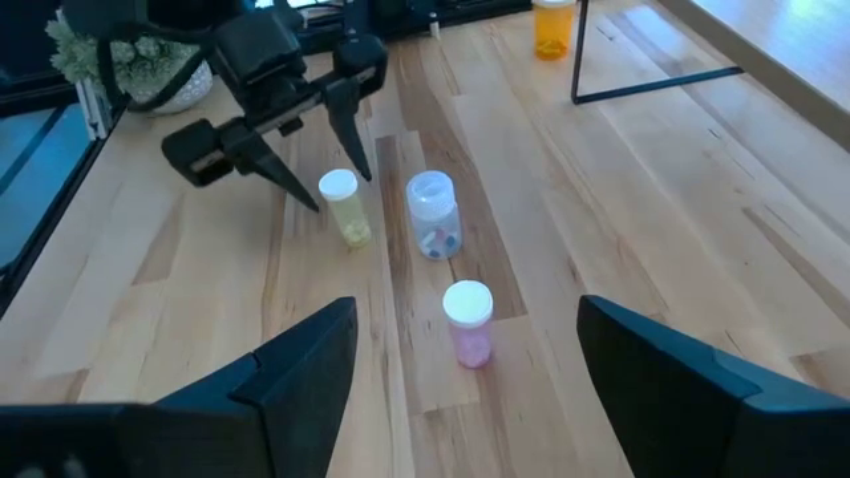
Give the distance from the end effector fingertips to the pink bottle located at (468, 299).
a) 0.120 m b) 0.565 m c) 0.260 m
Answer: a
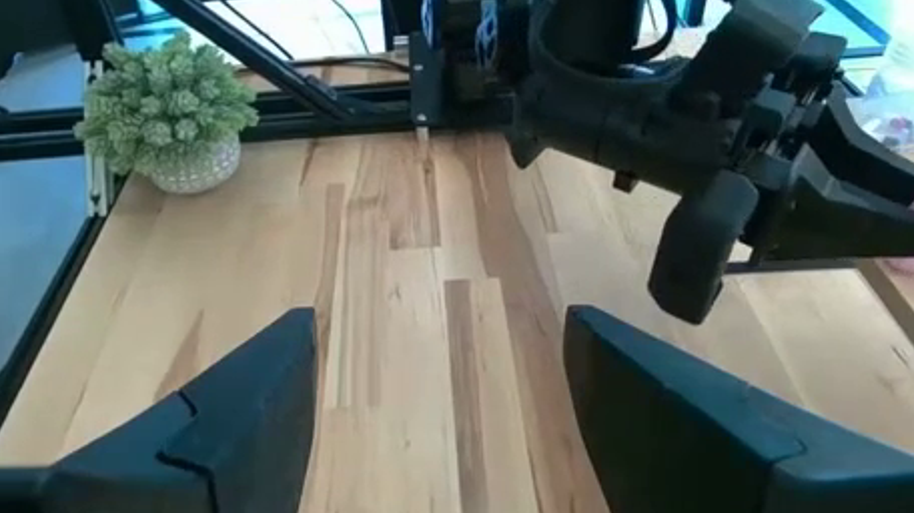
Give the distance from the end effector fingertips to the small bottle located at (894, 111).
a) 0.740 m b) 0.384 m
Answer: b
